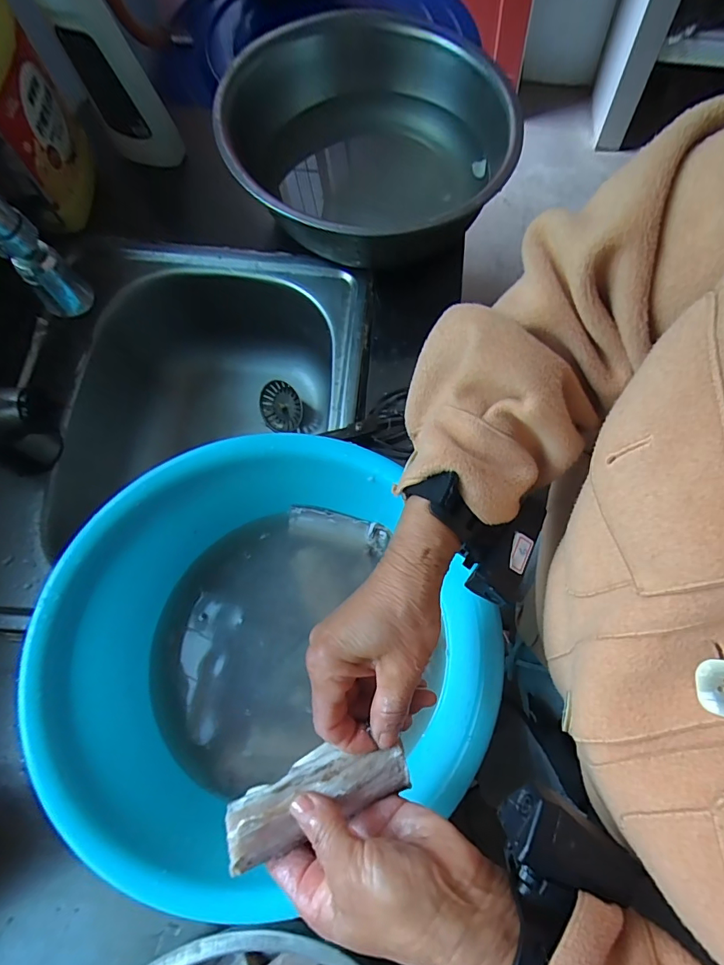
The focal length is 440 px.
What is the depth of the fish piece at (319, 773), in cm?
25.4
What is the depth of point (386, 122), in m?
0.49
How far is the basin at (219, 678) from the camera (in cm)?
37.0
